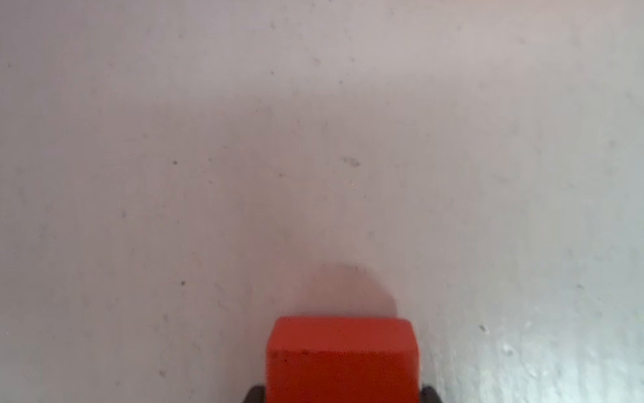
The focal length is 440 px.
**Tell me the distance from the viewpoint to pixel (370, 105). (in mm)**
approx. 94 mm

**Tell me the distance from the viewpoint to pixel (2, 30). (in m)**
approx. 0.098 m

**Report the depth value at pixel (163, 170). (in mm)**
approx. 100 mm

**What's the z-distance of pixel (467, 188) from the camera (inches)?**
approx. 3.8 in

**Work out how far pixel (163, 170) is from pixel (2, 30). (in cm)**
approx. 4.7 cm

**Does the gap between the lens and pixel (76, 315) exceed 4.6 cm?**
yep

